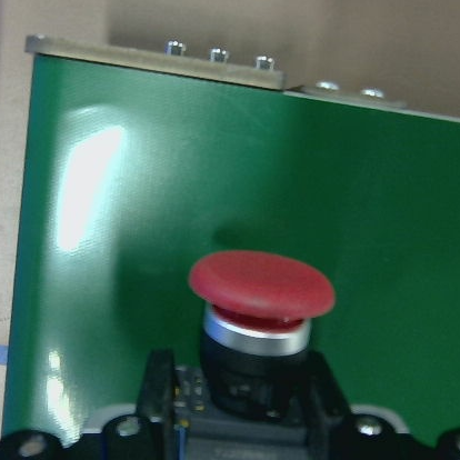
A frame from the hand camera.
> What's the vertical misalignment between the gripper heading and the red button at <248, 282>, seen in the wrist cam? Use centimetres. Reply in plain English.
The vertical component of the red button at <248, 282>'s offset from the gripper axis, in the wrist image, is 3.6 cm up.
> Could you estimate how far the red button at <248, 282> is from the camera? Use centimetres. Reply in plain English.
The red button at <248, 282> has a depth from the camera of 13.9 cm.
